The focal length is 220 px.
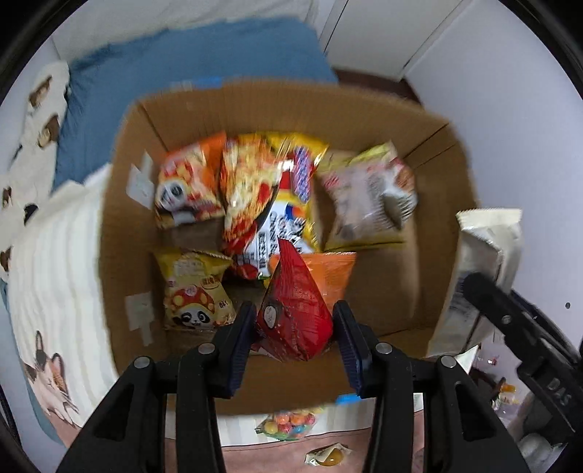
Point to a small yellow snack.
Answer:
[328,457]

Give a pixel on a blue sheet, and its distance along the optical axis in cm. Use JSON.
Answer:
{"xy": [182, 73], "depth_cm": 60.5}

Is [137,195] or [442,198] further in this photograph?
[442,198]

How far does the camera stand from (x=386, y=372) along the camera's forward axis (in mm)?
62

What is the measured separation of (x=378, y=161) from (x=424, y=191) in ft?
0.303

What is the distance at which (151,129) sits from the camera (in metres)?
0.167

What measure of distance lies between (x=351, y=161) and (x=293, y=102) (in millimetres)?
96

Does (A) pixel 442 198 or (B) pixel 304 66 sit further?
(B) pixel 304 66

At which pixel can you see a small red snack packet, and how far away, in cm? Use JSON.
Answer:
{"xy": [295, 313], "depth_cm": 8.8}

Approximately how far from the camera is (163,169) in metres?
0.195

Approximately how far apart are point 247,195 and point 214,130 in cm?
8.3

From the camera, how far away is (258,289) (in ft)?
0.764

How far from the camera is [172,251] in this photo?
0.190m

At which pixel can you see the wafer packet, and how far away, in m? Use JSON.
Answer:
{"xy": [477, 269], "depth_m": 0.105}

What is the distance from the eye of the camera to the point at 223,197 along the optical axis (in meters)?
0.206

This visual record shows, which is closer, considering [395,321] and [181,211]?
[181,211]

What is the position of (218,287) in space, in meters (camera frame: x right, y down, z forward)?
(-0.070, 0.037, 0.195)

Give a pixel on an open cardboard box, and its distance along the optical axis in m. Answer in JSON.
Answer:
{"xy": [124, 204], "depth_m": 0.145}

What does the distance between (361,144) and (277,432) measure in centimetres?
39.2

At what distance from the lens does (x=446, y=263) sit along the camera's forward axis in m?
0.231

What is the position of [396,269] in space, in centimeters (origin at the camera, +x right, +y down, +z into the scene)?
(13.2, 2.8, 26.6)

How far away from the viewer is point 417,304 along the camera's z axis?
0.268 m
